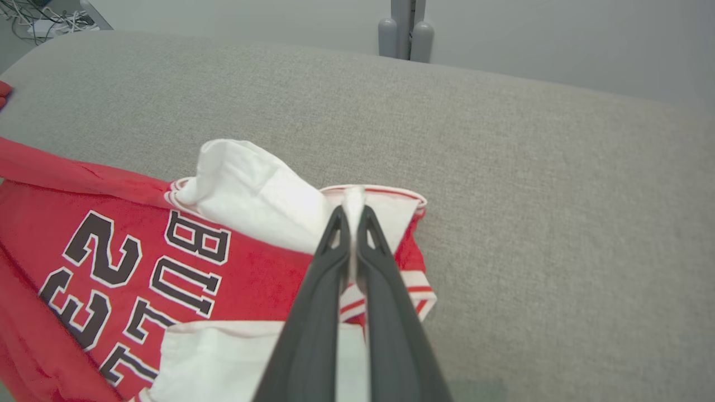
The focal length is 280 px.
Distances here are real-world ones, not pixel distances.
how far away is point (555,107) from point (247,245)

29.2 cm

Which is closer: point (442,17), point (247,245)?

Point (247,245)

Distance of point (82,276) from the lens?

20.6 cm

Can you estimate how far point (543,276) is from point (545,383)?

6.2 cm

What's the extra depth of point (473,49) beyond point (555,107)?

25.7 cm

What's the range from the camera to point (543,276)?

17.5 cm

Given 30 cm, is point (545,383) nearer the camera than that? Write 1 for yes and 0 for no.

1

